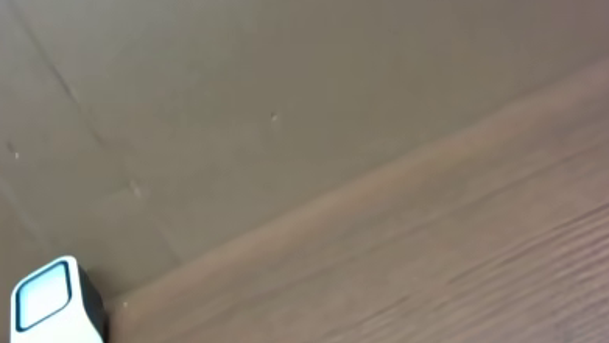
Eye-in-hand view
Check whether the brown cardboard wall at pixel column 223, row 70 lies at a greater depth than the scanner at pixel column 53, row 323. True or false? True
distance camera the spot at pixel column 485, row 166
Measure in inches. 20.9
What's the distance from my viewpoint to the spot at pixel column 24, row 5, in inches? 20.8
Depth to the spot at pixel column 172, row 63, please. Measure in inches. 22.5
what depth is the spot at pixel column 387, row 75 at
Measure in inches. 24.2
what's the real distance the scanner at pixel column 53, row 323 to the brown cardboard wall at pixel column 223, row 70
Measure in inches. 13.2
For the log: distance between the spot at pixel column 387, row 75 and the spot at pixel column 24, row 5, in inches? 16.3
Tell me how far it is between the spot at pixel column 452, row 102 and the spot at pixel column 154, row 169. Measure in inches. 14.5
